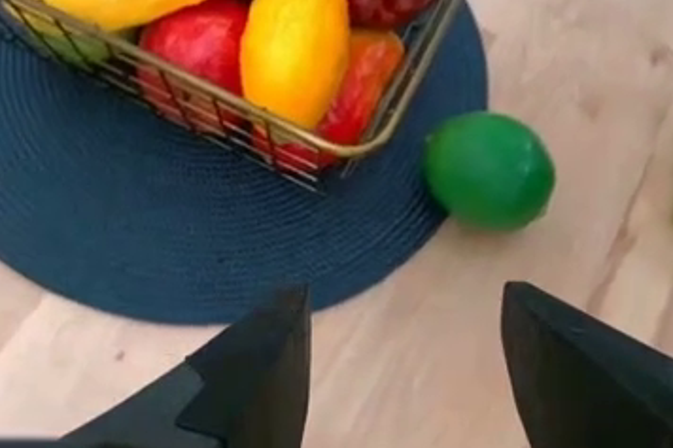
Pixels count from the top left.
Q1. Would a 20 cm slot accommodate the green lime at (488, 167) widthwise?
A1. yes

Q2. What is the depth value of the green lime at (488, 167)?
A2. 13.8 in.

